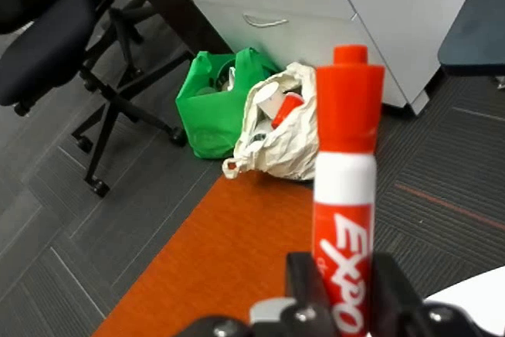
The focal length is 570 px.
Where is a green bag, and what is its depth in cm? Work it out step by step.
Position in the image: (211, 109)
Endpoints: (190, 145), (245, 49)
Span in the image = sqrt((245 - 190)^2 + (145 - 49)^2) = 111 px
Real span ≈ 33.7 cm
Depth = focal length * real span / span in the image = 570 * 33.7 / 111 = 173.1 cm
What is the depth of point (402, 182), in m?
1.337
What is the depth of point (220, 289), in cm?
148.6
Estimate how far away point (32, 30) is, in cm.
193.4
